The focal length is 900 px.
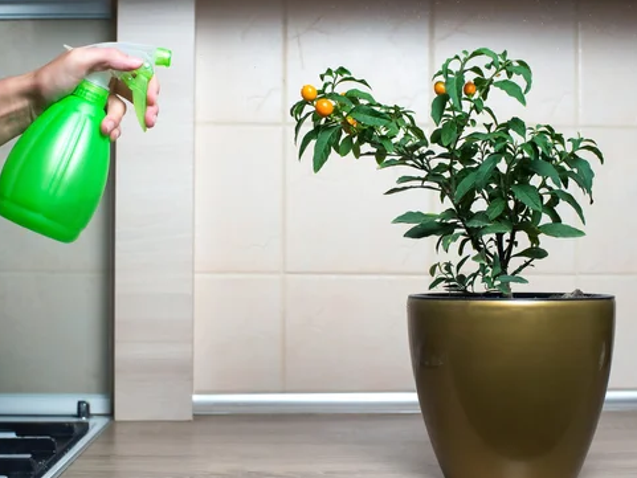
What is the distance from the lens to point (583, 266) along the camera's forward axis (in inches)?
52.2

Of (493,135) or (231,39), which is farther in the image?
(231,39)

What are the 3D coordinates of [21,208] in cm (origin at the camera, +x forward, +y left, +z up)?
(73, 24, 2)

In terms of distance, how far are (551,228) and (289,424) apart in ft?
1.62

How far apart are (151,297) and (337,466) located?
1.37ft

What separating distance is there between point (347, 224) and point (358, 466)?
0.46 m

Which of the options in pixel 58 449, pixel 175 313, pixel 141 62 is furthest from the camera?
pixel 175 313

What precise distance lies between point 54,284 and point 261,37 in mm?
464

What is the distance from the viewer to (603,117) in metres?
1.34

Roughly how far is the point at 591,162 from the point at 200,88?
58cm

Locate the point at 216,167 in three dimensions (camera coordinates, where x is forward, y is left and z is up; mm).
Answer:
(1304, 148, 104)

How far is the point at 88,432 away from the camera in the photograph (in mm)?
1106

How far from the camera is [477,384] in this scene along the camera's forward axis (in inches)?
31.7

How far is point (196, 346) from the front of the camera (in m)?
1.30

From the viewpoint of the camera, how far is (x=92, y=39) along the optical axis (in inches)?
50.3

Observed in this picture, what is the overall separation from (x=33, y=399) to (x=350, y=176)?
55 centimetres

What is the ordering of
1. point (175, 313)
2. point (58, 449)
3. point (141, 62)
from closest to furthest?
point (141, 62)
point (58, 449)
point (175, 313)

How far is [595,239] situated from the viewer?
1332 millimetres

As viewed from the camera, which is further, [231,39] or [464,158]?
[231,39]

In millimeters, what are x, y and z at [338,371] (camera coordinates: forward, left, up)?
(1299, -29, -191)

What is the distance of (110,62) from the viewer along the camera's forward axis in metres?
0.75

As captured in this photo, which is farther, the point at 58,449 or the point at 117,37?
the point at 117,37

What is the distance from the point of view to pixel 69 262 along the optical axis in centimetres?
128
